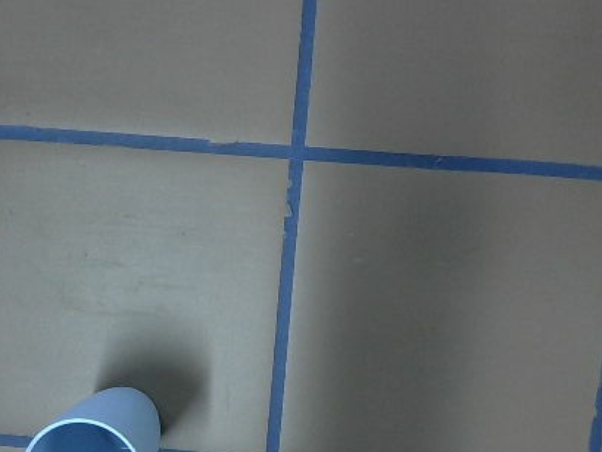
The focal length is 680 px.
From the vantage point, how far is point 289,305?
19.91 inches

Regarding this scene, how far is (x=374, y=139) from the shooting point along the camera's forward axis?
496mm

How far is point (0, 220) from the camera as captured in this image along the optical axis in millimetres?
498

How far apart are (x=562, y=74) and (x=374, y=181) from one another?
0.482 ft

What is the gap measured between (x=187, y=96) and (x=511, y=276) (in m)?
0.27

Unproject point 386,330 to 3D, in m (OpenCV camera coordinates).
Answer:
(0.063, 0.078, 0.508)

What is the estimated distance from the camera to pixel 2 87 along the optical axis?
0.49 meters

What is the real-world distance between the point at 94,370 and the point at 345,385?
0.19m

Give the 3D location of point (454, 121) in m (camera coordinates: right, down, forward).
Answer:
(0.107, -0.073, 0.495)

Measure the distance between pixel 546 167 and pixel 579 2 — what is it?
112mm

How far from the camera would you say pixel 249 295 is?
1.656 ft

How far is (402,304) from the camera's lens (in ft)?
1.66

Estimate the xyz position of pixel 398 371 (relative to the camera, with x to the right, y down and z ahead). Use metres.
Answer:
(0.073, 0.109, 0.510)

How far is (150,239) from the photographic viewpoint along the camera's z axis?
1.641 ft

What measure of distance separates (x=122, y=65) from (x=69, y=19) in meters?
0.05

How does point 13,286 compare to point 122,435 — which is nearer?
point 122,435

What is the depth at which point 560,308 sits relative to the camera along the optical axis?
507mm

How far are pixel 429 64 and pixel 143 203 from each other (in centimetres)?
22.6

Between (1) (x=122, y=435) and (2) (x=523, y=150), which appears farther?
(2) (x=523, y=150)

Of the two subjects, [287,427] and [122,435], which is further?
[287,427]

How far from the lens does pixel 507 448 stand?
516 millimetres
